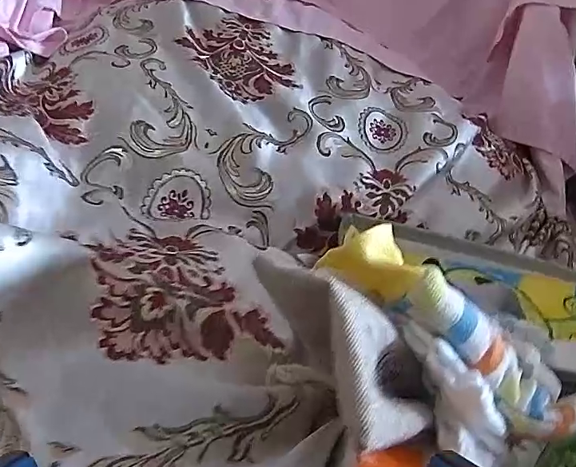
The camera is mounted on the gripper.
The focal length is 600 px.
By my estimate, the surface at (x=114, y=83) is 60.8 cm from the camera.
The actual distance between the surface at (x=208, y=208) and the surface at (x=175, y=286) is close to 22.3 cm.
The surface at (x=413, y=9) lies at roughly 108.2 cm from the camera.
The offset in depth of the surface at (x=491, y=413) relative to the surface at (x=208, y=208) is -31.5 cm.
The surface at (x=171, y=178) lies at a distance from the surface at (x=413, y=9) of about 73.6 cm.
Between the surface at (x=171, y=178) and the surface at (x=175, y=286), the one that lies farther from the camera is the surface at (x=171, y=178).
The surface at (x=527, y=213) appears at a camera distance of 72.8 cm.
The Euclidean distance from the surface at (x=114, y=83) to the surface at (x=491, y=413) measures 50.9 cm.
